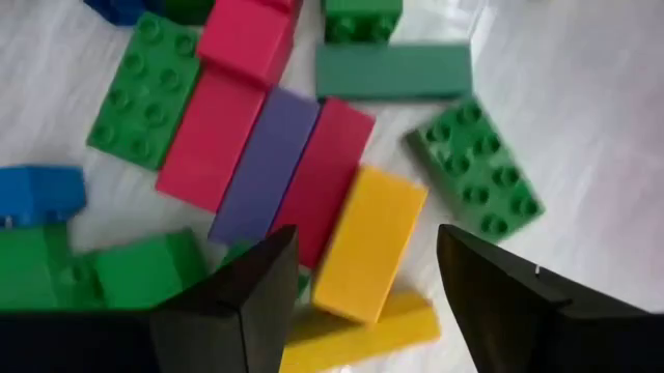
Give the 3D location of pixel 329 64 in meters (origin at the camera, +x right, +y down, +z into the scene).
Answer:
(0.000, -0.055, 0.153)

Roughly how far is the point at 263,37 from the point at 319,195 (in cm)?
7.0

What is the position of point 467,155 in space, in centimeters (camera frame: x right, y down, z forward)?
(6.1, -1.4, 14.9)

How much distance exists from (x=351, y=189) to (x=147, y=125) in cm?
9.2

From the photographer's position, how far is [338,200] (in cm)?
15.3

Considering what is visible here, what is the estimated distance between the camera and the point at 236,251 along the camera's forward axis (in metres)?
0.145

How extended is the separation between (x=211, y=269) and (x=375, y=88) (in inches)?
4.60

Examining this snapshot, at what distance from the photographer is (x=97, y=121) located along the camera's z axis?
14.4cm

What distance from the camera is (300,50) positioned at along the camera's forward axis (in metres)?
0.166

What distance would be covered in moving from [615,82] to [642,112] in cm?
2.1

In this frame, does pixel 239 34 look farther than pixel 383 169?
No

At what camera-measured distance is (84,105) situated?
16.3cm

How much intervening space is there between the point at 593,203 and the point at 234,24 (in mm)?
196

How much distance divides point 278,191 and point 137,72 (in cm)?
7.7

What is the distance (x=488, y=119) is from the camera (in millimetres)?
151

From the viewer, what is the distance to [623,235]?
0.576ft

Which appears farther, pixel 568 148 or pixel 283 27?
pixel 568 148

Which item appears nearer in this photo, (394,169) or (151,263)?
(151,263)

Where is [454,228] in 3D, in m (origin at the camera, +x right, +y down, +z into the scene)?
(0.038, 0.013, 0.102)

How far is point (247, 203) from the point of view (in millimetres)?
151

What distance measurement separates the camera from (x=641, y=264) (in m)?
0.176
